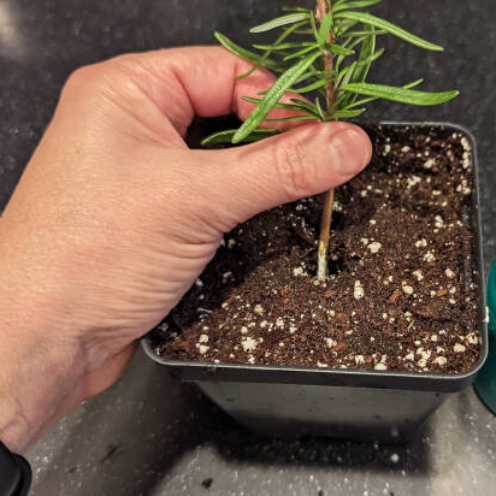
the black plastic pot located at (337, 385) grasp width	3.4 in
